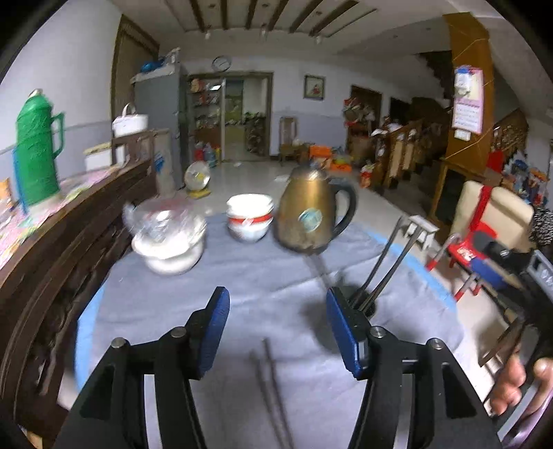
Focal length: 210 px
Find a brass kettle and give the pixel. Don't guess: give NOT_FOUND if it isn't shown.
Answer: (311, 214)
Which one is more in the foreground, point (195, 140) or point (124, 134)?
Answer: Point (124, 134) is nearer.
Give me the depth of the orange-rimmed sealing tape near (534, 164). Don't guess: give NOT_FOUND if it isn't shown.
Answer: NOT_FOUND
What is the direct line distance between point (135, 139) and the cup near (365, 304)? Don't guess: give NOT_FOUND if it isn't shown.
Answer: It comes to 1657 mm.
